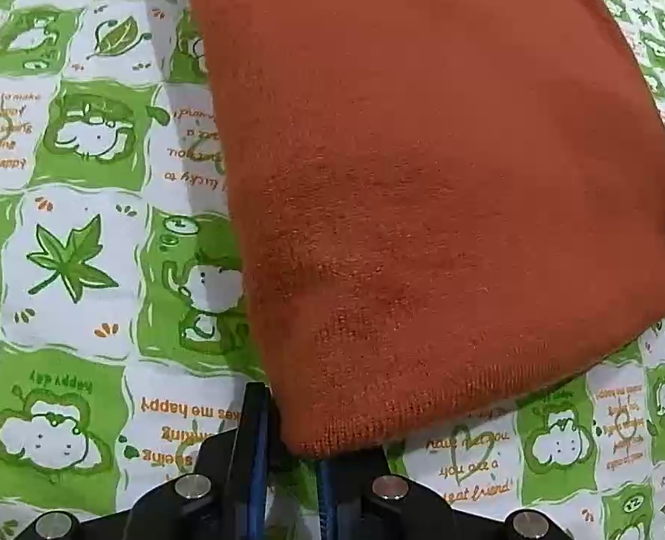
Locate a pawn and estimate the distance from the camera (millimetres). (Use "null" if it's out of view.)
null
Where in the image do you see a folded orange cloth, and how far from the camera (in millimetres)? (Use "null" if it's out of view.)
(417, 140), 120 millimetres
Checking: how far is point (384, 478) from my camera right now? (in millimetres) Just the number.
82
